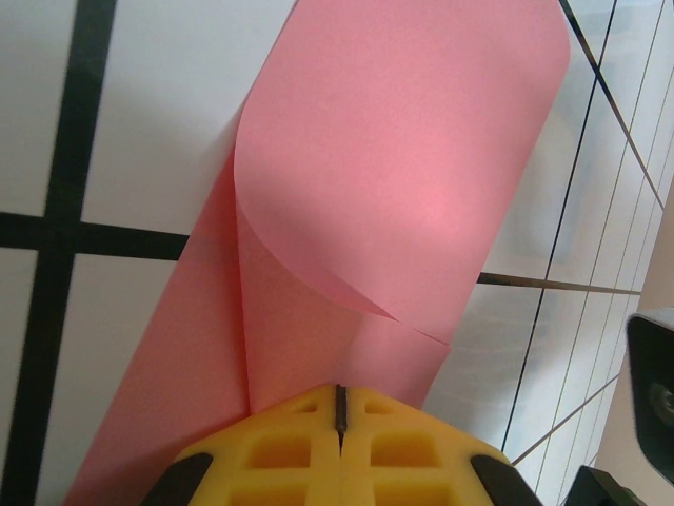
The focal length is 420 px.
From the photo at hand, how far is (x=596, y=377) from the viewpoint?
377mm

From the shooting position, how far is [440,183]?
11.2cm

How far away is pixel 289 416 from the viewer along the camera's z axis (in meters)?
0.076

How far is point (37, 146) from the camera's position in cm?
4.7

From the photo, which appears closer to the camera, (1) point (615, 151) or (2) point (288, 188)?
(2) point (288, 188)

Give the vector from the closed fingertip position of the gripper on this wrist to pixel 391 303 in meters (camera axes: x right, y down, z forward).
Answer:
(0.013, -0.022, 0.011)

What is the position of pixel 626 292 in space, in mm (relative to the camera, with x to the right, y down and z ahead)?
(280, 36, 396)

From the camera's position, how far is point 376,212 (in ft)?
0.310

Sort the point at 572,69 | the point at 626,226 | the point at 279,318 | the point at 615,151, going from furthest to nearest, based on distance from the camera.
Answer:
1. the point at 626,226
2. the point at 615,151
3. the point at 572,69
4. the point at 279,318

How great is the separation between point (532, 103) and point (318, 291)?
11.1cm

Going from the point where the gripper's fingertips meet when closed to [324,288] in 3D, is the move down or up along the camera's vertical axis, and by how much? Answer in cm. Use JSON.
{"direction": "up", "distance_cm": 2.7}

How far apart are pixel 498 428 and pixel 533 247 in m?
0.086

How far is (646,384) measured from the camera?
0.104m

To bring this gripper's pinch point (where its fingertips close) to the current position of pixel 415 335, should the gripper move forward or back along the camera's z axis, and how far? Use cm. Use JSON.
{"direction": "forward", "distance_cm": 2.2}

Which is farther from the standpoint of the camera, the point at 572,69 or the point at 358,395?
the point at 572,69

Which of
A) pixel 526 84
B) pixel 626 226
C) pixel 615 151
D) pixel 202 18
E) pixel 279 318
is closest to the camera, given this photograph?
pixel 202 18

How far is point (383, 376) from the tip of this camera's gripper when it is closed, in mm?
18

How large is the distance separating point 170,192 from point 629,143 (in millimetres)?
310

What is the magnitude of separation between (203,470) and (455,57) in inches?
4.11

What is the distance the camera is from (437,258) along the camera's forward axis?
118mm

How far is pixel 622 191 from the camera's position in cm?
29.0

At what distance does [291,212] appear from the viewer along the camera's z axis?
3.01 inches

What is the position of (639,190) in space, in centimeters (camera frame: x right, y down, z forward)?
(25.0, -5.3, 33.9)

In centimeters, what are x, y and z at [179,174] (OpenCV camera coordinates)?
(-2.2, -1.2, 6.0)

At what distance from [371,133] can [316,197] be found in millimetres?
20

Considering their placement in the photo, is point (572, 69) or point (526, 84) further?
point (572, 69)

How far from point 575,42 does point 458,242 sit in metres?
0.104
